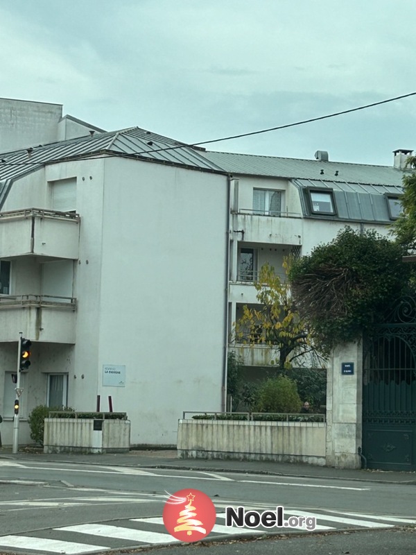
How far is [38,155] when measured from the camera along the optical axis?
44406mm

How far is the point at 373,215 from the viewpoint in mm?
55062

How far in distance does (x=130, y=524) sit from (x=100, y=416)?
20.9 m

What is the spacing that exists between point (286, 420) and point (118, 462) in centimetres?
469

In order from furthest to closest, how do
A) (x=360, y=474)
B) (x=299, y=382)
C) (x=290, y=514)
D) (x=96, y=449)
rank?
(x=299, y=382)
(x=96, y=449)
(x=360, y=474)
(x=290, y=514)

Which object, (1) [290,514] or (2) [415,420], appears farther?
(2) [415,420]

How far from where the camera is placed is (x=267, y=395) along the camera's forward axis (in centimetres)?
3603

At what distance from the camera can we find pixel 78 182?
40188 millimetres

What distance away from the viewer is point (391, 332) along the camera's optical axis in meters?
25.0

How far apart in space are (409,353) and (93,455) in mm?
11194

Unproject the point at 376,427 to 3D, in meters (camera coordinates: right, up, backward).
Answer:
(3.81, -3.38, -25.08)

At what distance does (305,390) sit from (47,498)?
100ft

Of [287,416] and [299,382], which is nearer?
[287,416]

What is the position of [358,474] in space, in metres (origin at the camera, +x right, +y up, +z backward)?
(3.26, -4.27, -24.06)

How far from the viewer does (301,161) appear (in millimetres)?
63188

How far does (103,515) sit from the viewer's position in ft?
43.9

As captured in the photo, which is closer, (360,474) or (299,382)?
(360,474)

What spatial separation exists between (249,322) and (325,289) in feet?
75.9

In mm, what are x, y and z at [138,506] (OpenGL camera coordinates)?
(-919, -3015, -14617)

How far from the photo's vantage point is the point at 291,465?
26.6 metres

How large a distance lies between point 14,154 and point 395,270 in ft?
82.5

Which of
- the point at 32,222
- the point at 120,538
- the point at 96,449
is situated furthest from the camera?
the point at 32,222

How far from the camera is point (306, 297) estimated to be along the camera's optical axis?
26516mm
